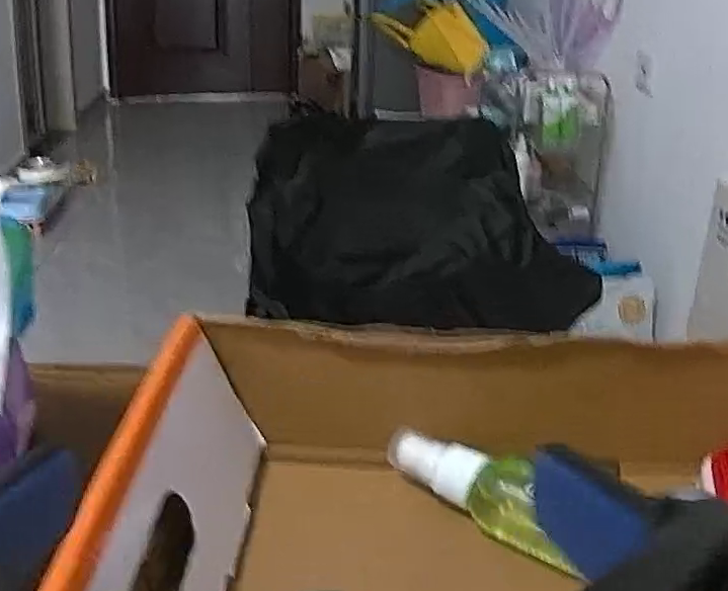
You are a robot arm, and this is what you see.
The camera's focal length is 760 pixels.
**Which is the more faraway one, the spot at pixel (78, 12) or the spot at pixel (425, 284)?**
spot at pixel (78, 12)

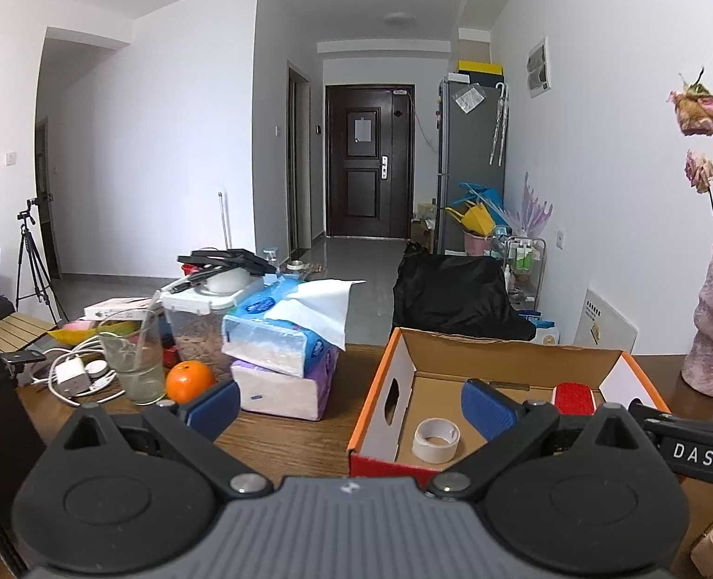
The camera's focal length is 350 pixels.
**Which is the more faraway one, the spot at pixel (434, 161) or the spot at pixel (649, 335)?**
spot at pixel (434, 161)

